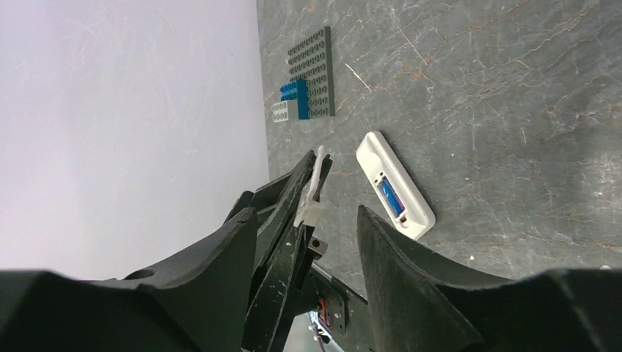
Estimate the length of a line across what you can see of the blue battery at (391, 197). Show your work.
Actual size: about 4.3 cm
Edges: (382, 180), (400, 213)
Size in the image = sqrt((400 - 382)^2 + (213 - 180)^2) = 38 px
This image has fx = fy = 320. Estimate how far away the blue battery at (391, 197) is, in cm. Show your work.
Distance = focal length * actual size / size in the image = 320 * 4.3 / 38 = 36.2 cm
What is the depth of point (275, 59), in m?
0.64
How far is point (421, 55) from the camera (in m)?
0.31
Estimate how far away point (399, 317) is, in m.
0.08
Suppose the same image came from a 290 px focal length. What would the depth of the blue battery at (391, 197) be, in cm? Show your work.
Distance = focal length * actual size / size in the image = 290 * 4.3 / 38 = 32.8 cm
